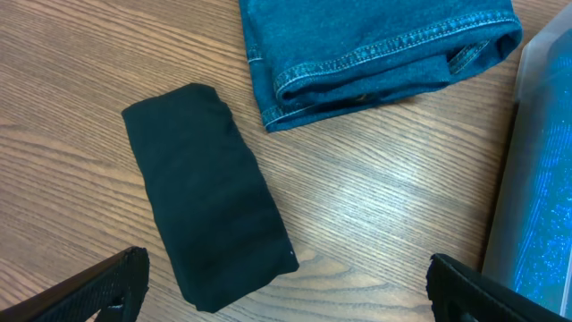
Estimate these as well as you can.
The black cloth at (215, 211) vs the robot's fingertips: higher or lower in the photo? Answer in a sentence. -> In the photo, the black cloth at (215, 211) appears higher than the robot's fingertips.
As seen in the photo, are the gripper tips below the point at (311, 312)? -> No.
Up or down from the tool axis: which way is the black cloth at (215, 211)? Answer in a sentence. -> To aim directly at the black cloth at (215, 211), the end effector must shift, in its own frame, down.
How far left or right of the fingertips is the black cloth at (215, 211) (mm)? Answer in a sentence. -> For the fingers to line up with the black cloth at (215, 211), the hand should shift 58 millimeters left.
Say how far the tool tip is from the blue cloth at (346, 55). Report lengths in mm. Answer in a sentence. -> The Euclidean distance from the gripper fingertips to the blue cloth at (346, 55) is 174 millimeters.
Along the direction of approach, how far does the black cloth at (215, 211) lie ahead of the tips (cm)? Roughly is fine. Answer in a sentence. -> Along the gripper's pointing direction, the black cloth at (215, 211) lies ahead of the fingertips by 13 centimeters.
